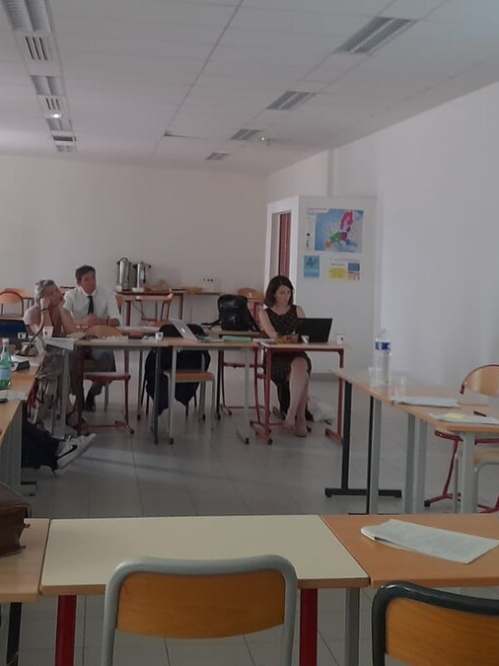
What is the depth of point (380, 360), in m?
4.727
